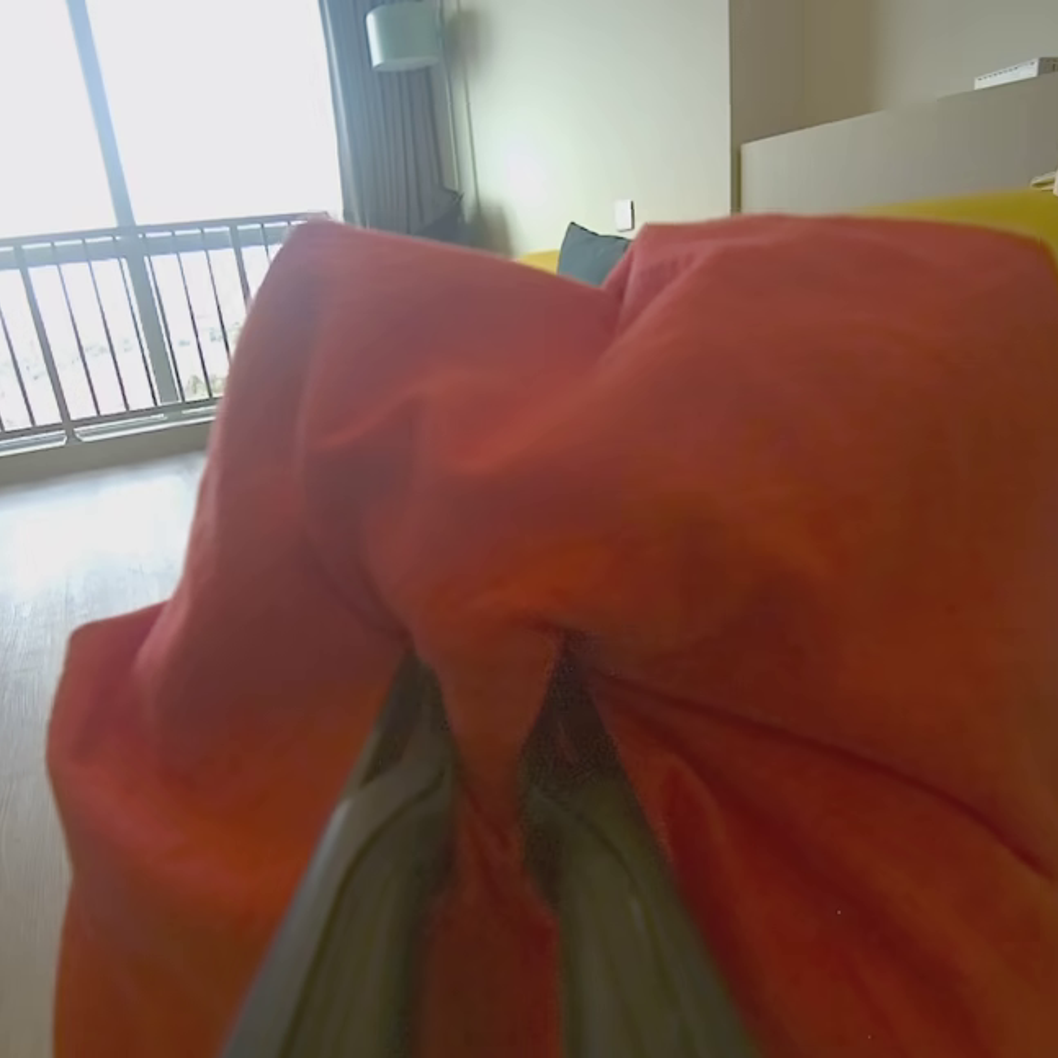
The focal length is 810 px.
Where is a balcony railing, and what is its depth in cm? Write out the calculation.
Pixel: (54, 332)
Endpoints: (82, 232), (102, 426)
Apparent size = sqrt((102 - 82)^2 + (426 - 232)^2) = 195 px
Physical size: about 71.8 cm
Depth = focal length * physical size / apparent size = 810 * 71.8 / 195 = 298.2 cm
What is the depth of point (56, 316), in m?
2.98
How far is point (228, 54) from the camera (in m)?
3.03
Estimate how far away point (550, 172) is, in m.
2.68
